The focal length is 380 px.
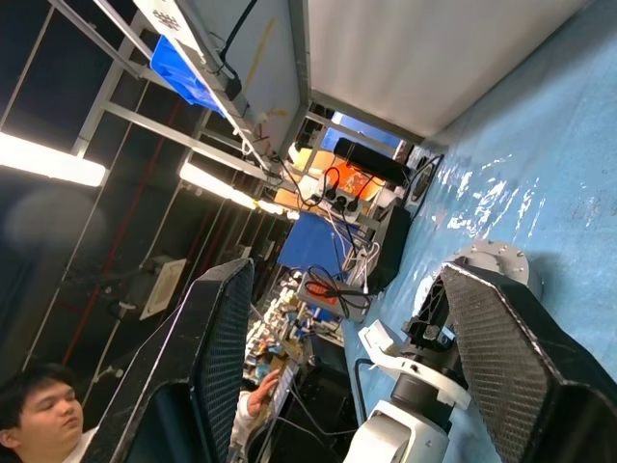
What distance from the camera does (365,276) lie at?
812mm

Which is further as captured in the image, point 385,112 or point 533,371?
point 385,112

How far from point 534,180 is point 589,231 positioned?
0.416ft

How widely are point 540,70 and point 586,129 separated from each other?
8.42 inches

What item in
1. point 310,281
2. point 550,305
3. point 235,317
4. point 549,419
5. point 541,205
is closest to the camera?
point 549,419

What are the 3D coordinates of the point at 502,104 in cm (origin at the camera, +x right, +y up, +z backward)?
(31.1, 20.4, -58.7)

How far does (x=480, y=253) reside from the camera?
332 millimetres

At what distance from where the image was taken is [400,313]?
663mm

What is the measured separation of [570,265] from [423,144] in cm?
91.1

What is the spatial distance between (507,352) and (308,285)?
79.6 cm

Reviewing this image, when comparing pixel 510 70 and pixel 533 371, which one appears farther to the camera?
pixel 510 70

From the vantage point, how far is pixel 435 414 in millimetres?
280

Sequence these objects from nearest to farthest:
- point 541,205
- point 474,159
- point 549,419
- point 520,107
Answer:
point 549,419 → point 541,205 → point 520,107 → point 474,159

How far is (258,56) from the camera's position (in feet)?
2.154

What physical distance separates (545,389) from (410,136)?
3.683 feet

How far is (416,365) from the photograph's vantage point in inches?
11.52

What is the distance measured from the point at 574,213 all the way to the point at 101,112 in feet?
3.651

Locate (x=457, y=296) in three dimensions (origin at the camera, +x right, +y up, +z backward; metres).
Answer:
(0.039, -0.016, -0.097)

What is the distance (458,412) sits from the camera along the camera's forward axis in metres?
0.333

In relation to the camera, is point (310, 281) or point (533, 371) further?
point (310, 281)

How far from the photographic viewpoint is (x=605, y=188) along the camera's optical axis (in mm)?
283

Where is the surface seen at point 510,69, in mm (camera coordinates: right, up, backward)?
(344, 275, -624)

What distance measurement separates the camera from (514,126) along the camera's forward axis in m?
0.507
